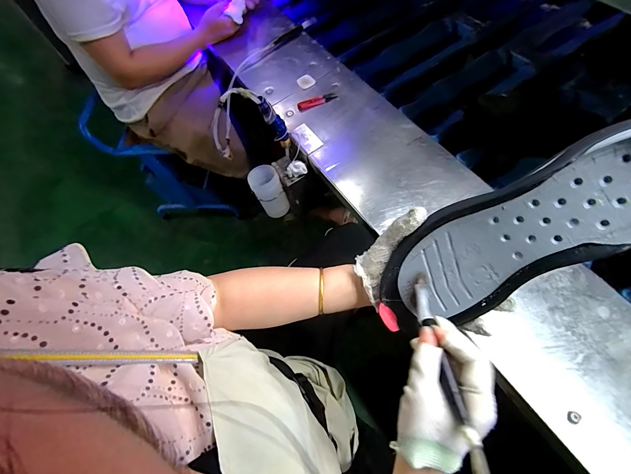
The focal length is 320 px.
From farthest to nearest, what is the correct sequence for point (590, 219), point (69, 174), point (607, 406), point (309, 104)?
1. point (69, 174)
2. point (309, 104)
3. point (607, 406)
4. point (590, 219)

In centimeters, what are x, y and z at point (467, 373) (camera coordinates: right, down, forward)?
(13.1, 11.8, 27.4)

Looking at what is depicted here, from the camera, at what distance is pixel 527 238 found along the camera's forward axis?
30.9cm

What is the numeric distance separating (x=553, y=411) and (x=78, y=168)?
6.302 feet

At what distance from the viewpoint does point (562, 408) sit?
0.448 m

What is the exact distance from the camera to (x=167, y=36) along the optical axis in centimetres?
91.2

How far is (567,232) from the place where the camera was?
0.962 ft

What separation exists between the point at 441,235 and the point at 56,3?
98.2cm

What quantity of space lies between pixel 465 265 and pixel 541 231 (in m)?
0.077

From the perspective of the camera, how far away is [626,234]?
10.76 inches

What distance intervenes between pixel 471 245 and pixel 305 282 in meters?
0.195

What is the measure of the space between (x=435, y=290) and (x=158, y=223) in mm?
1409

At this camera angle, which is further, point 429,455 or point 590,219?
point 590,219

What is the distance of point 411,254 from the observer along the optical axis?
0.359m

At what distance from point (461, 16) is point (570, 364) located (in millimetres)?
926

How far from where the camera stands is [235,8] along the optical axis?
2.806ft

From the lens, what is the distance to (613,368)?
0.460m

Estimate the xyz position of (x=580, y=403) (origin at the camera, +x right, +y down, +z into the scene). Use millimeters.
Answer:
(375, 236, 449)

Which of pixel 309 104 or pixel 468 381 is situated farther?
pixel 309 104

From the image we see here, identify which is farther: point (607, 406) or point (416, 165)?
point (416, 165)

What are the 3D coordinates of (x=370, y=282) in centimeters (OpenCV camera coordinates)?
(6.7, 5.5, 38.2)

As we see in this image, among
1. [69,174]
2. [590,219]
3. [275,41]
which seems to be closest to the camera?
[590,219]

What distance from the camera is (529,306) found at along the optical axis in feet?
1.666
